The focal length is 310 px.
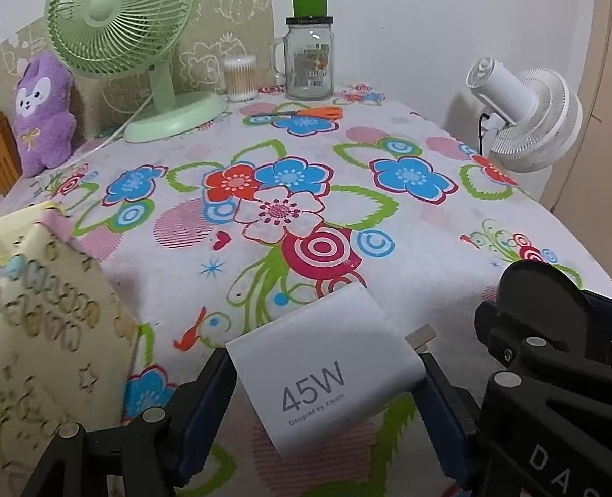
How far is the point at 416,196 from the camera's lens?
257 mm

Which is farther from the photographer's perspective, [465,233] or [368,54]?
[368,54]

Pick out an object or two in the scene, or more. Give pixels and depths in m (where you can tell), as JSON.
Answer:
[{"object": "charger", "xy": [318, 370], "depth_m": 0.094}, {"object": "patterned box", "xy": [19, 324]}]

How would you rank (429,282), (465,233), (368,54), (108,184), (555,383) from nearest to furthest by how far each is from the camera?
1. (555,383)
2. (429,282)
3. (465,233)
4. (108,184)
5. (368,54)

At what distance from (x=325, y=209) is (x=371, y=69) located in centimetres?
51.0

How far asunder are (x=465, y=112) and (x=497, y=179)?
57.4 centimetres

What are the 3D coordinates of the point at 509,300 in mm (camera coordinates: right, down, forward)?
(87, 21, 112)

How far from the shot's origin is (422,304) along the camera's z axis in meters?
0.18

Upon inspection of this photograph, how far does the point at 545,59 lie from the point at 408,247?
99.4 centimetres

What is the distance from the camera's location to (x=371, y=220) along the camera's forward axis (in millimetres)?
233

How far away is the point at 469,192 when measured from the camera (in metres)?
0.26

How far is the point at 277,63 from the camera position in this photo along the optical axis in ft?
1.74

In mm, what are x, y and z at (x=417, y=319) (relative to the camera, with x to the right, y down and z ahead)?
(64, 40, 169)

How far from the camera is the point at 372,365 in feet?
0.31

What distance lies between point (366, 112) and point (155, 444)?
446 millimetres

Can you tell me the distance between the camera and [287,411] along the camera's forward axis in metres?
0.09

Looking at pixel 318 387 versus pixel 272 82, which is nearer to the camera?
pixel 318 387

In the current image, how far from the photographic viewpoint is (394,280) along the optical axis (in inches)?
7.48
